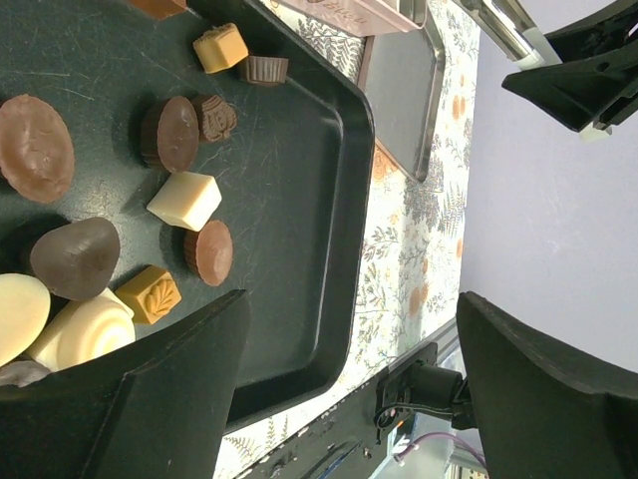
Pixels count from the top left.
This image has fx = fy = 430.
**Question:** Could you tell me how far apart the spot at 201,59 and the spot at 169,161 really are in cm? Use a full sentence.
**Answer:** The estimated distance from the spot at 169,161 to the spot at 201,59 is 6.3 cm.

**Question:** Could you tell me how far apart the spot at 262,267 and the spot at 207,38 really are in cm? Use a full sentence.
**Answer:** The estimated distance from the spot at 207,38 to the spot at 262,267 is 14.3 cm.

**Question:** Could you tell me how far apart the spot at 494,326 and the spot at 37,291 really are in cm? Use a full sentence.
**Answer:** The estimated distance from the spot at 37,291 to the spot at 494,326 is 15.8 cm.

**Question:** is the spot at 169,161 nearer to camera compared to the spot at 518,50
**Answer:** Yes.

